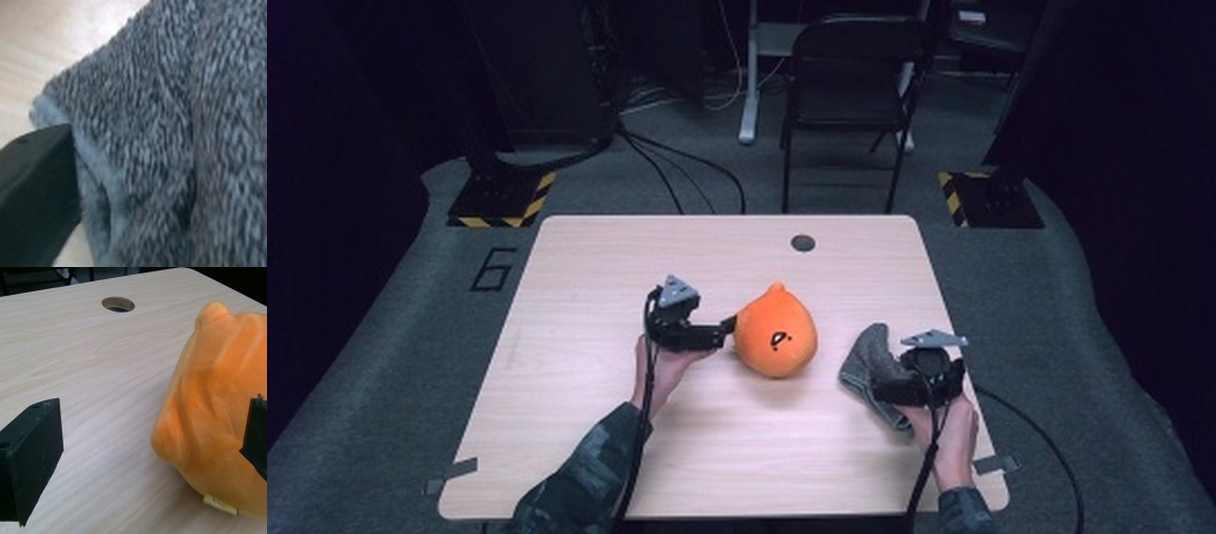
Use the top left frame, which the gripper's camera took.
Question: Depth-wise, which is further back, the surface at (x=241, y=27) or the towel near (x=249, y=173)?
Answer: the surface at (x=241, y=27)

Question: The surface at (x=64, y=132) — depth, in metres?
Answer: 0.093 metres

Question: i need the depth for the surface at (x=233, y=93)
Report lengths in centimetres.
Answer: 10.4 centimetres

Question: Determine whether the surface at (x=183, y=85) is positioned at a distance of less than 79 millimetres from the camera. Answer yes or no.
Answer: no

